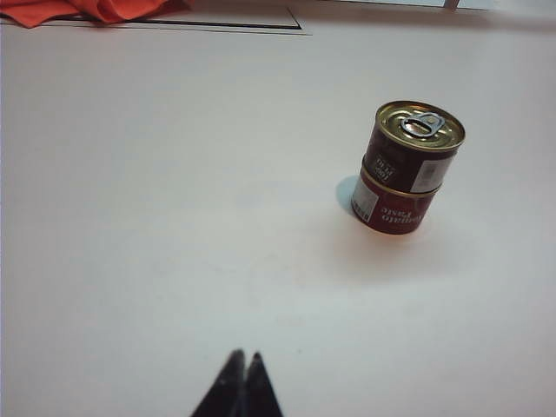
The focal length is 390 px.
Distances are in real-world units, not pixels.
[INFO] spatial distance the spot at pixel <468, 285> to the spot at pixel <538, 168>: 7.1 inches
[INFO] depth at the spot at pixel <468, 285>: 10.0 inches
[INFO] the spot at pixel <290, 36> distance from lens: 21.0 inches
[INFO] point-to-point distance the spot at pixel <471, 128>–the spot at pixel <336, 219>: 8.4 inches
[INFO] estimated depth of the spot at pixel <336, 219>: 11.2 inches
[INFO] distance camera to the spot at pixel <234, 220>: 10.7 inches
